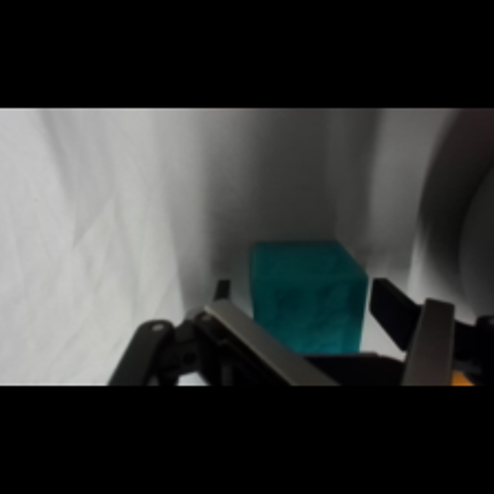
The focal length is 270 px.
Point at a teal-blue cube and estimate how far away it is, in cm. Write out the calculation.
Pixel: (312, 296)
Opposite edges: (252, 298), (364, 298)
Apparent span = 364 - 252 = 112 px
True span: about 5.6 cm
Depth = focal length * true span / apparent span = 270 * 5.6 / 112 = 13.5 cm
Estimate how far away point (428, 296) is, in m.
0.182
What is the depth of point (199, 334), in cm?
10.2
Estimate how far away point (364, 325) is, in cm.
19.1
